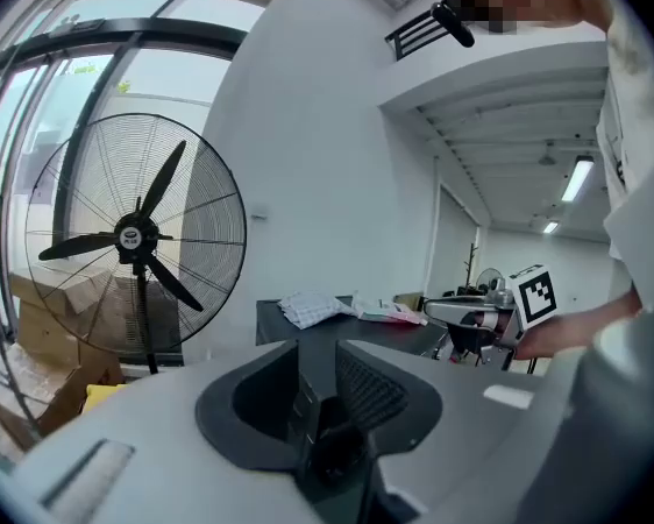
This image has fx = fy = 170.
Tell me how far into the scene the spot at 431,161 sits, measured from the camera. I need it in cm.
174 cm.
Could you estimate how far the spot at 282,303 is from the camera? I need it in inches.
24 in.
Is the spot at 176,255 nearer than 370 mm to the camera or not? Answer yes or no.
No.
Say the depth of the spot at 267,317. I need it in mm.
530 mm.
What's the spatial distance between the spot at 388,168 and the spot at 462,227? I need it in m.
2.91 m.
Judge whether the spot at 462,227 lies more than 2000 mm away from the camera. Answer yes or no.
Yes.
